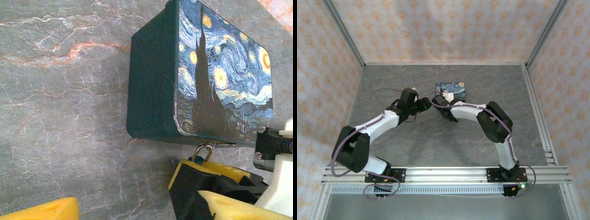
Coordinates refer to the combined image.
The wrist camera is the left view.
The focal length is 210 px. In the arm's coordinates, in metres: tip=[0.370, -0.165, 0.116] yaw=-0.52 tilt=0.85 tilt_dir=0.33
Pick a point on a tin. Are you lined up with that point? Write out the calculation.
Tin: at (151, 89)
Going straight down, the gripper lands at: (64, 181)
Offset right in the picture ≈ 0.062 m
Offset up in the picture ≈ 0.081 m
Picture right, in the arm's axes = (cos(yaw), sin(yaw)) = (cos(-0.52), sin(-0.52)) = (0.868, -0.497)
Picture up, in the arm's axes = (-sin(yaw), cos(yaw)) = (0.497, 0.868)
Move = offset right * picture right + offset up * picture up = 0.062 * (0.868, -0.497) + 0.081 * (0.497, 0.868) = (0.094, 0.039) m
New position = tip + move = (0.370, -0.165) + (0.094, 0.039) = (0.464, -0.126) m
Distance to move = sqrt(0.094^2 + 0.039^2) = 0.102 m
Lined up (within 0.02 m)? 0.102 >= 0.02, so no
